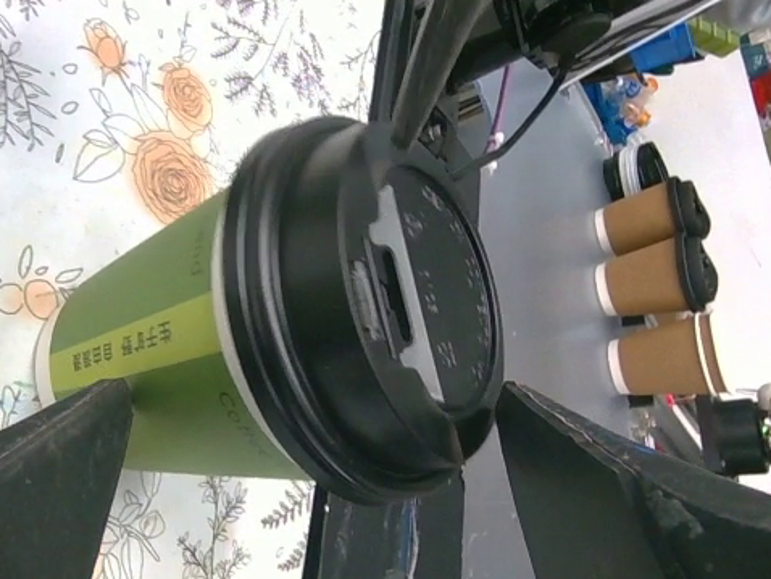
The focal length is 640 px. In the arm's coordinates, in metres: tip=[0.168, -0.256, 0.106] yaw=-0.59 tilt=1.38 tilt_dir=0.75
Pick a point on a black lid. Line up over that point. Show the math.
Black lid: at (366, 323)
Spot straight below the gripper: (313, 396)
Gap right in the image ≈ -0.024 m, ignoring height (the point only appears right of the landing spot because of the viewpoint)
Gap up in the image ≈ 0.002 m
Image right, in the arm's axes = (cos(yaw), sin(yaw)) = (cos(-0.59), sin(-0.59)) = (0.831, -0.556)
Image up, in the arm's axes = (-sin(yaw), cos(yaw)) = (0.556, 0.831)
Move = gap right × image right + gap up × image up = -0.024 × (0.831, -0.556) + 0.002 × (0.556, 0.831) = (-0.019, 0.015) m
Target = tip + move = (0.168, -0.256) + (-0.019, 0.015) = (0.149, -0.241) m
Distance to move = √((-0.019)² + 0.015²) = 0.024 m
Lined up to begin with (within 0.02 m)? 0.024 ≥ 0.02, so no
